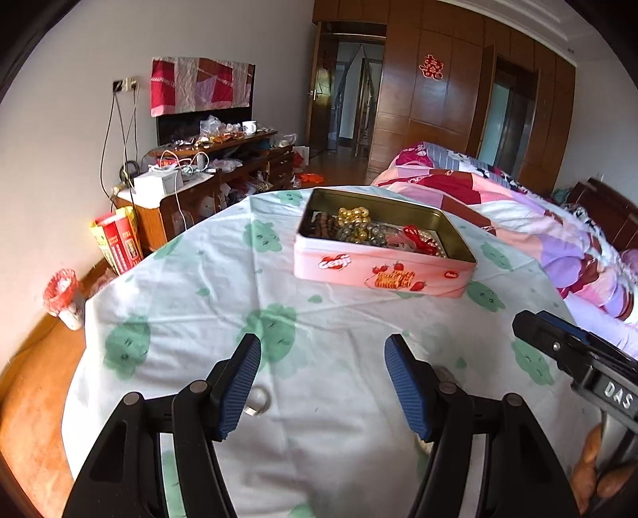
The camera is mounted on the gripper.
> Estimate the true distance between pixel (202, 364) and pixel (370, 416). (Unit: inches)
4.9 inches
> Can you tell how much farther the camera is from pixel (119, 224) than from pixel (366, 398) (inches)?
28.2 inches
> Okay, how far behind pixel (337, 264) does pixel (353, 86) sit (inches)?
120.1 inches
> Based on this photo, what's the distance between pixel (366, 398) and pixel (526, 277) (inches)?
13.0 inches
> What is the true 3D distance from pixel (119, 224) to pixel (353, 86) (inches)?
163.6 inches
> Looking at this photo, what's the depth of pixel (202, 364) (inches)?
6.2 inches
> Estimate how far from the lens pixel (370, 416) is. (Unit: inches)
5.7 inches
> Guess how far pixel (526, 277) is from the lens. (Unit: inches)
11.3 inches
